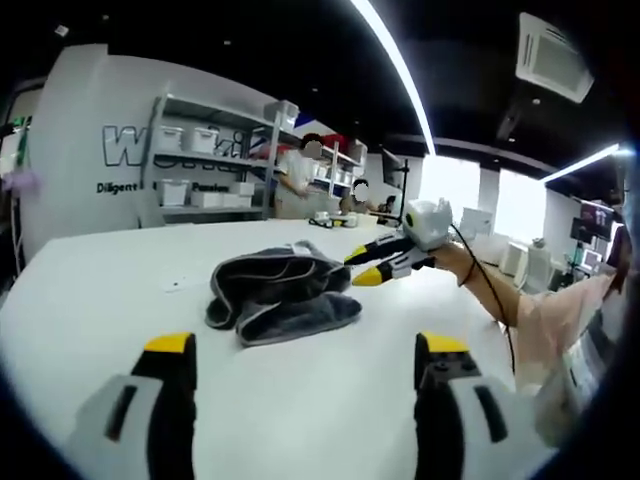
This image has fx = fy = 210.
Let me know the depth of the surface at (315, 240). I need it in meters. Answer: Around 0.889 m.
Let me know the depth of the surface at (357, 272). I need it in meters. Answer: Around 0.570 m.
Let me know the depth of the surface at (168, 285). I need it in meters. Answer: Around 0.334 m.
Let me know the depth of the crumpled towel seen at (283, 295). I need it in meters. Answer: Around 0.313 m.
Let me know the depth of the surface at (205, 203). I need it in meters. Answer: Around 2.020 m.
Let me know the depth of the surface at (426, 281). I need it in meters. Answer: Around 0.540 m.
